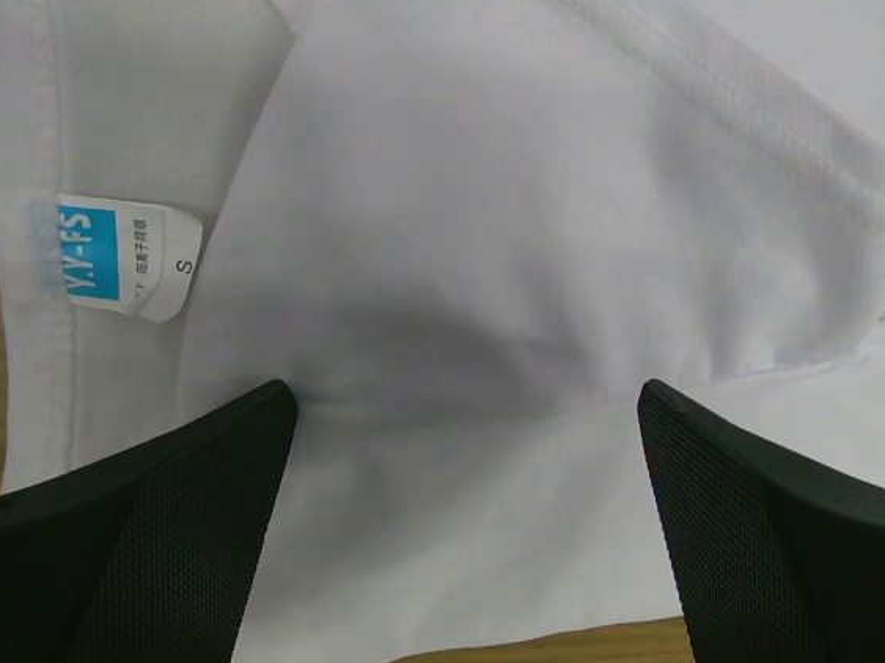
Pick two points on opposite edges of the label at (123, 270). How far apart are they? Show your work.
Physical span ~ 2.4 cm
Opposite edges: (119, 312), (132, 203)
Apparent span = sqrt((132 - 119)**2 + (312 - 203)**2) = 110 px
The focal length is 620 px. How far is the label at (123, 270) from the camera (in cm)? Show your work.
Distance = focal length * physical span / apparent span = 620 * 2.4 / 110 = 13.5 cm
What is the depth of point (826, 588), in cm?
6.8
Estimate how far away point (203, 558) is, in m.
0.10
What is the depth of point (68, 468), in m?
0.14
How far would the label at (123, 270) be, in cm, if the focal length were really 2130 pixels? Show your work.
Distance = focal length * physical span / apparent span = 2130 * 2.4 / 110 = 46.5 cm
